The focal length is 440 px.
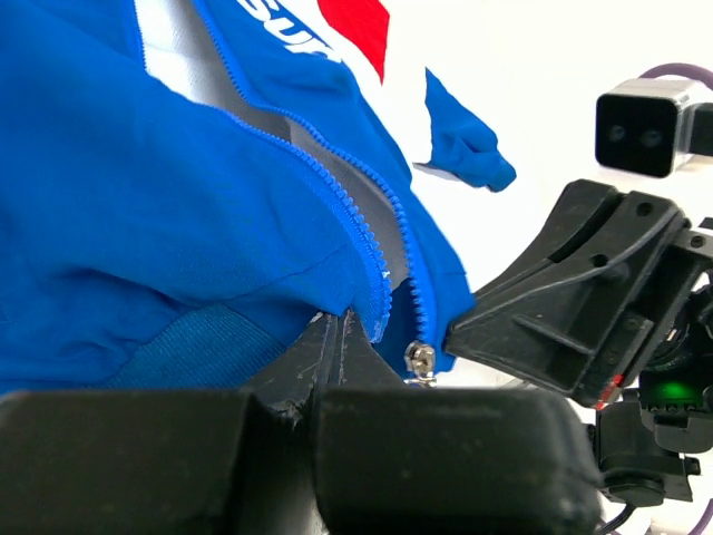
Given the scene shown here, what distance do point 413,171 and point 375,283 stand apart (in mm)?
342

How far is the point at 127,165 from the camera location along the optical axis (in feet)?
0.49

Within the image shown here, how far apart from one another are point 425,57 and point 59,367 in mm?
536

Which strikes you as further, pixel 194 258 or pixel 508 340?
pixel 508 340

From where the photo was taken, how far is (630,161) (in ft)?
0.75

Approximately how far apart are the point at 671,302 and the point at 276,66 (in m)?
0.26

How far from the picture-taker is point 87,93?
152 millimetres

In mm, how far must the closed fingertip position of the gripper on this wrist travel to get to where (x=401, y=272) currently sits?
37

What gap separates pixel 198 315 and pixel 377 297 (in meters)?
0.06

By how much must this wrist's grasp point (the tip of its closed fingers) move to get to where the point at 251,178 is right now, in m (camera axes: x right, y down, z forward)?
(-0.031, -0.049, 0.003)

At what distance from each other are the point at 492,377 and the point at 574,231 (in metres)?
0.30

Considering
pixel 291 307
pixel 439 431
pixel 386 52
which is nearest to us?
pixel 439 431

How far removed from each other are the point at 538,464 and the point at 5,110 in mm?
192

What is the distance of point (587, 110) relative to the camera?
68.9 centimetres

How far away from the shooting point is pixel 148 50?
275 mm

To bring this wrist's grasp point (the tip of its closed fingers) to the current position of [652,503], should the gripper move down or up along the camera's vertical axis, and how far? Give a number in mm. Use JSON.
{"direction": "down", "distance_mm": 192}

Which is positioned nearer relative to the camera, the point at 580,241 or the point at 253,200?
the point at 253,200

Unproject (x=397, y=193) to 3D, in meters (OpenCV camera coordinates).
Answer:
(0.017, -0.033, 0.187)

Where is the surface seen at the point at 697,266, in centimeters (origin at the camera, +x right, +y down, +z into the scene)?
(15.4, -0.2, 19.5)

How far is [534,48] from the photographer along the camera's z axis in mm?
738

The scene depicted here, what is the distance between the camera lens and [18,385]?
153mm

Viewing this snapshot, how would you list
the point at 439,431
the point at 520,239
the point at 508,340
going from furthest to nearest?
1. the point at 520,239
2. the point at 508,340
3. the point at 439,431

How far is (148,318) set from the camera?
152mm

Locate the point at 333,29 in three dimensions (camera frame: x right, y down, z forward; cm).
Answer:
(-2.0, -21.7, 38.9)

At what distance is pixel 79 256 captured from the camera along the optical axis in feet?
0.48

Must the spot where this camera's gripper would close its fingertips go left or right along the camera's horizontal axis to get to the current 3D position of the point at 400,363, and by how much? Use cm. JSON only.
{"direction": "right", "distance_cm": 2.3}

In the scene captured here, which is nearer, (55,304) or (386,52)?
(55,304)
